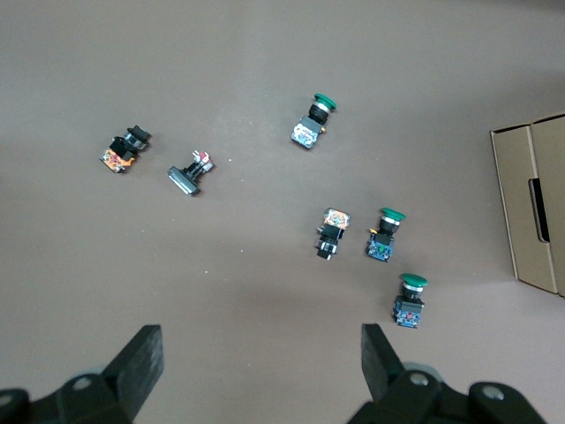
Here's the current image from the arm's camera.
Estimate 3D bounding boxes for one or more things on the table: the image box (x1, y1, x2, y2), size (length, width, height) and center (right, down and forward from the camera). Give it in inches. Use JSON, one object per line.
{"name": "small toy figure", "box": [291, 94, 336, 149], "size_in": [3.1, 1.5, 1.0], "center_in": [1.9, -5.3, 20.4]}
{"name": "small toy figure", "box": [168, 150, 214, 196], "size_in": [2.5, 2.1, 1.2], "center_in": [-5.2, -2.4, 20.7]}
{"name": "small toy figure", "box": [100, 125, 151, 173], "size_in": [3.0, 1.5, 1.2], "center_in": [-9.4, -3.8, 20.7]}
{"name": "small toy figure", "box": [365, 208, 406, 261], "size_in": [3.0, 1.5, 1.0], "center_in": [6.2, 1.3, 20.7]}
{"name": "small toy figure", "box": [316, 208, 350, 260], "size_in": [3.0, 1.5, 0.9], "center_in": [2.9, 1.3, 20.9]}
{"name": "small toy figure", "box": [392, 274, 428, 328], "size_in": [3.1, 1.5, 1.2], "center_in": [7.8, 5.4, 20.9]}

